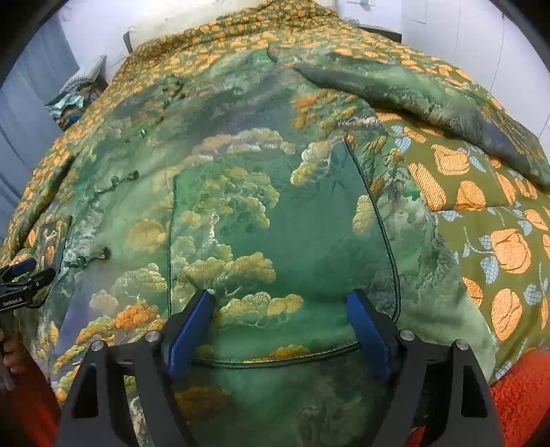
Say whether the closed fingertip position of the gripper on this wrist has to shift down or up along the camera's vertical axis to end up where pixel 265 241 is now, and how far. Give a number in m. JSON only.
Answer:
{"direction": "up", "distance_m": 0.034}

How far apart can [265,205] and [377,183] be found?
7.4cm

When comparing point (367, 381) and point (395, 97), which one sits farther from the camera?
point (395, 97)

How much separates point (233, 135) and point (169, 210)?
0.285ft

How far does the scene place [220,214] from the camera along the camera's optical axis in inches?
5.19

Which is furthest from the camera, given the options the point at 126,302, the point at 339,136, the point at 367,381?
the point at 339,136

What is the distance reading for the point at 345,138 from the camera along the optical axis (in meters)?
0.147

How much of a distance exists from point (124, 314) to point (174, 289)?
0.045 meters

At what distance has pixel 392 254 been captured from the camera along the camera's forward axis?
0.341 ft

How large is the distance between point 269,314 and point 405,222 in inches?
3.71

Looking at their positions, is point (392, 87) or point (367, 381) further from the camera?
point (392, 87)

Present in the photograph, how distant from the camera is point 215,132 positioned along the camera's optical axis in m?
0.183

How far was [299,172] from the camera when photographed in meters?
0.137

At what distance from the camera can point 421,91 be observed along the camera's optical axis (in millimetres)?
164

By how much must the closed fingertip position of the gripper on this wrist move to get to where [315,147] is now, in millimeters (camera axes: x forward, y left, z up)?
(17, -27, 103)

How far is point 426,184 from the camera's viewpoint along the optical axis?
0.481 ft

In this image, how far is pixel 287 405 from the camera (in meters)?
0.077

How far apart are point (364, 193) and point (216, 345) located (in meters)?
0.123

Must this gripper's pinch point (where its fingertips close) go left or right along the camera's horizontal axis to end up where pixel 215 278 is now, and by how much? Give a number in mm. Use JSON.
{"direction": "left", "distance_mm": 35}

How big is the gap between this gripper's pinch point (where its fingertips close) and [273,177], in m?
0.077

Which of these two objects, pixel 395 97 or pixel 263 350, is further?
pixel 395 97

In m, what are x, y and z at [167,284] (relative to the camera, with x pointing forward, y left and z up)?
(0.113, 0.066, -0.029)

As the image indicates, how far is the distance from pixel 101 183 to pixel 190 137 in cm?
13.2

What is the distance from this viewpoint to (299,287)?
0.104 meters

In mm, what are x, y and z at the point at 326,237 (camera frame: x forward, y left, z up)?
(113, -27, -1)

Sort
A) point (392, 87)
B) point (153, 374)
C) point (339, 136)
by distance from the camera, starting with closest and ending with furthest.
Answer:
point (153, 374), point (339, 136), point (392, 87)

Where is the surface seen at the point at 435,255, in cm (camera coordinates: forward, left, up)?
(9.9, -9.4, -1.1)
